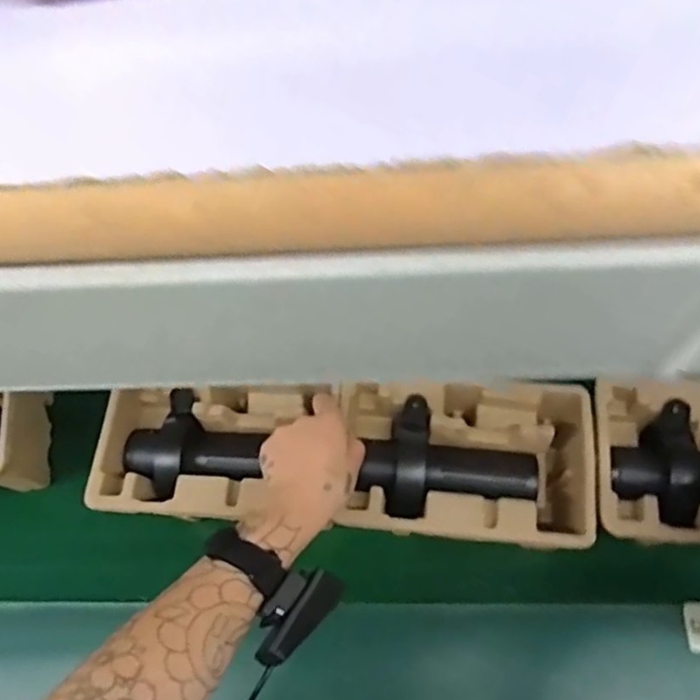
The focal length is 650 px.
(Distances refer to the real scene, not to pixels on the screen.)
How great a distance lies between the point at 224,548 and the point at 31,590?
39.7cm

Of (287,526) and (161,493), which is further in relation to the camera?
(161,493)

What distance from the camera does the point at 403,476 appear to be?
1.884 feet

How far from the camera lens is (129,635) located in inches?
14.94

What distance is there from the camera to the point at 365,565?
64.7 cm

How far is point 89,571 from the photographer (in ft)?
2.380

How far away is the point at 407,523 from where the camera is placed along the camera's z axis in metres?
0.562

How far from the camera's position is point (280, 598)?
437mm

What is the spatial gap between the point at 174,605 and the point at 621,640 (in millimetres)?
549

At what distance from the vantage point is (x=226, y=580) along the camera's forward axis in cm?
43.1

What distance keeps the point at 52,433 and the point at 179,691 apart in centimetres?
44.1

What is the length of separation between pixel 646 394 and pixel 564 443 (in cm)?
8.8

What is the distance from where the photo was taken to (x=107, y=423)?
0.623m

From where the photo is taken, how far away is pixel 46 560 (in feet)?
2.351

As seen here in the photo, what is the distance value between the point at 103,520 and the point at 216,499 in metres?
0.227

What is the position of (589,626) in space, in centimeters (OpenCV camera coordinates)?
(27.8, 32.2, 74.7)

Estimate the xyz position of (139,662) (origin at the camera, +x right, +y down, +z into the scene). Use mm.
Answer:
(-121, 179, 368)

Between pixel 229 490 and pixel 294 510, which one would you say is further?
pixel 229 490

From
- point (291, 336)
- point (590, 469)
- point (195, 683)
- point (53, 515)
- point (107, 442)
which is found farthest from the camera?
point (291, 336)

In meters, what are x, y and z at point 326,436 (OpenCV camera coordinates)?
(-0.020, 0.071, 0.534)

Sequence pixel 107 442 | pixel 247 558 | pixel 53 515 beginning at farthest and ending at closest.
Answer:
pixel 53 515
pixel 107 442
pixel 247 558

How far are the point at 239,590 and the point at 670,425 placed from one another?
1.327 feet

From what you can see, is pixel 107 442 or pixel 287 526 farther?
pixel 107 442
